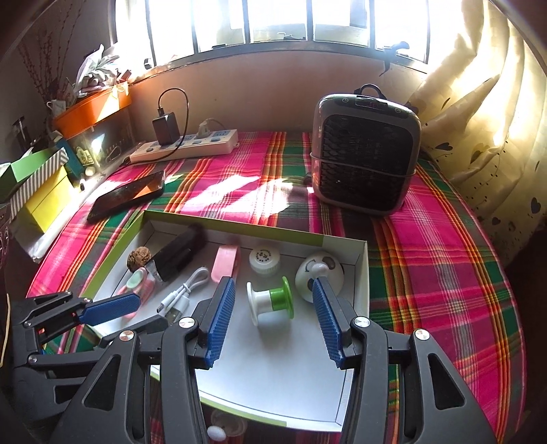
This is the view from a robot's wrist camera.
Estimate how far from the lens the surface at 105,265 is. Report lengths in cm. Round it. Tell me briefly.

The range from the camera to the surface at 105,265 is 16 centimeters.

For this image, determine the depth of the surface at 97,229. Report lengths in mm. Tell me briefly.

The surface at 97,229 is at a depth of 248 millimeters.

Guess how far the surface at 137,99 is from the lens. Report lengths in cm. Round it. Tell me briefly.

In camera coordinates, the surface at 137,99 has a depth of 43 centimeters.

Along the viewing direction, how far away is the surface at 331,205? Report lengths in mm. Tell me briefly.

The distance from the camera to the surface at 331,205 is 245 millimeters.

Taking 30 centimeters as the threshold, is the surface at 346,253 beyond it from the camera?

No

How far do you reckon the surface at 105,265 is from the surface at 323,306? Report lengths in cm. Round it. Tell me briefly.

Measured in 3D, the distance from the surface at 105,265 to the surface at 323,306 is 20 centimeters.

